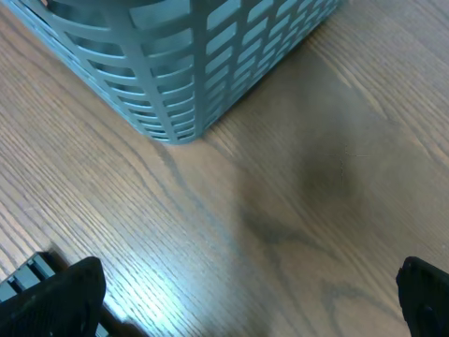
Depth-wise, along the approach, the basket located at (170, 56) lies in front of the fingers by 0.097 m.
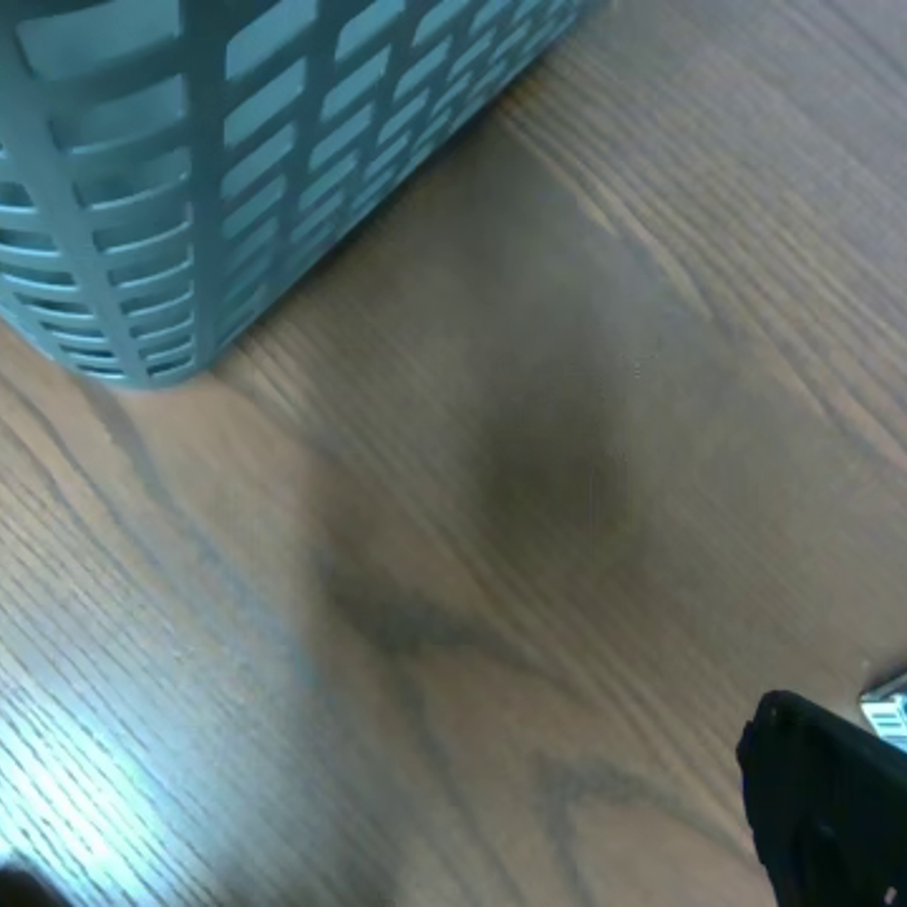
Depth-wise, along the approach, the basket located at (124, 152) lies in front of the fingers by 0.108 m.
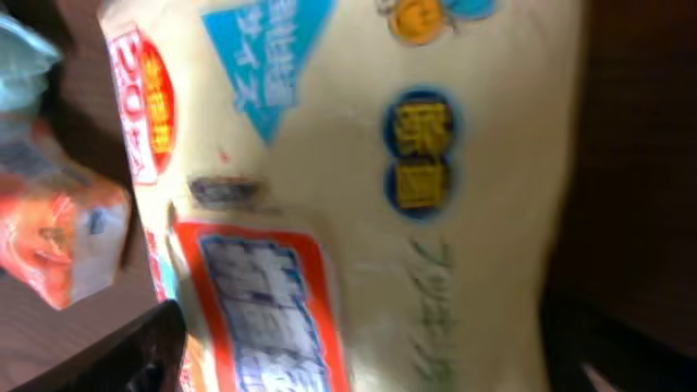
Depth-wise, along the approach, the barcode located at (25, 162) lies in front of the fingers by 0.059 m.
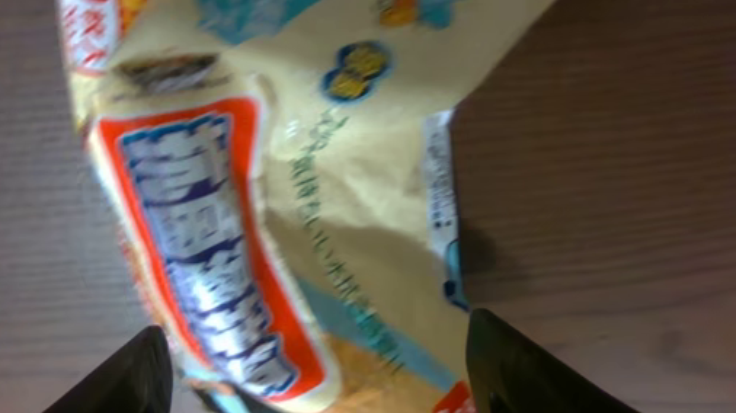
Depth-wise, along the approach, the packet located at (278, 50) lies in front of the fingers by 0.027 m.
